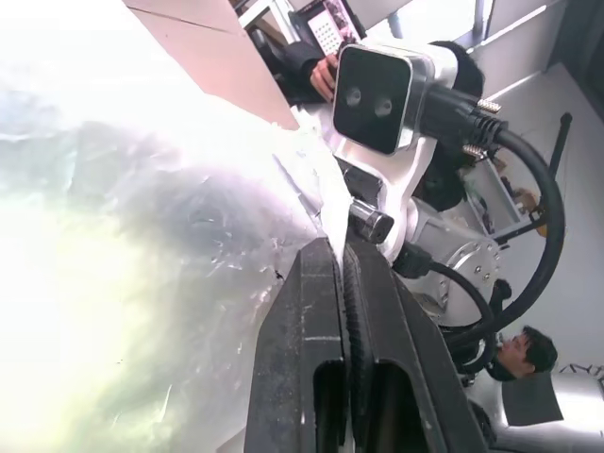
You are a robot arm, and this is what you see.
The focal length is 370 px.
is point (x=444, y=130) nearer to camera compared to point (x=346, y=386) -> No
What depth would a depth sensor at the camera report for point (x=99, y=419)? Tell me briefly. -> The image puts point (x=99, y=419) at a depth of 0.088 m.
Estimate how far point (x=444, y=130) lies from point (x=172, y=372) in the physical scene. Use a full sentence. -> The real-world distance between point (x=172, y=372) and point (x=444, y=130) is approximately 0.121 m.
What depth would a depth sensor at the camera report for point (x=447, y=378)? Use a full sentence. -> From where the picture was taken, point (x=447, y=378) is about 0.059 m away.
